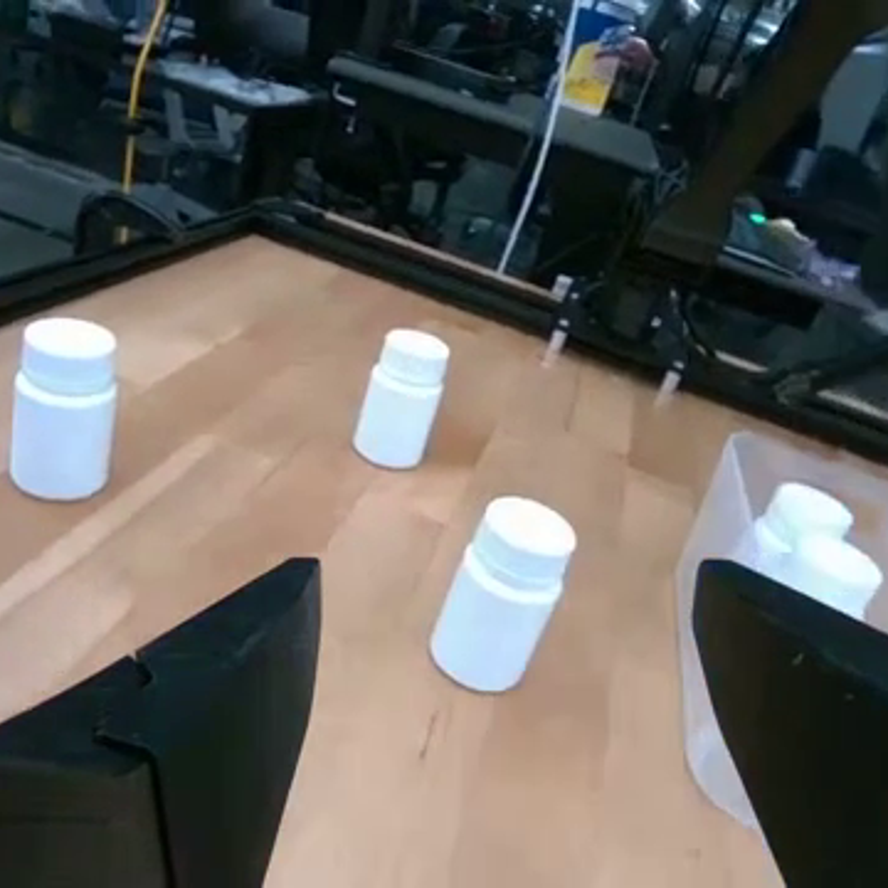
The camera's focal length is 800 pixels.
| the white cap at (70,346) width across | 34 millimetres |
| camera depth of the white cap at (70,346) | 326 millimetres |
